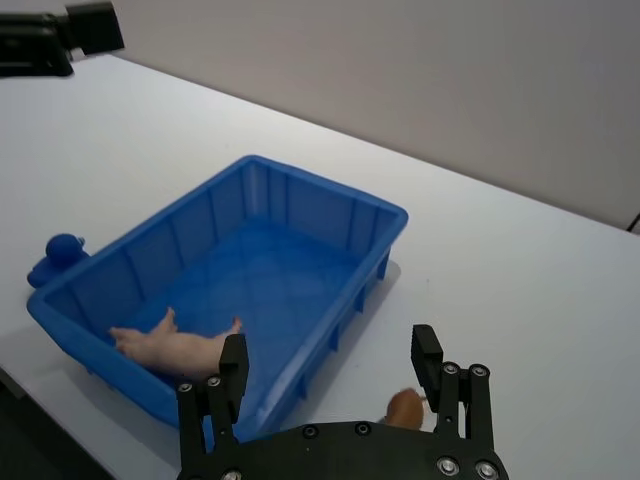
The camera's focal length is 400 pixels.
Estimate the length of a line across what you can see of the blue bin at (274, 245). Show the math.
Actual size ~ 18.3 cm
Edges: (144, 223), (333, 349)
Size in the image = sqrt((333 - 144)**2 + (349 - 223)**2) = 227 px
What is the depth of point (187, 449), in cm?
12.5
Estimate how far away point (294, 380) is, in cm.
22.8
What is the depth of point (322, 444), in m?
0.109
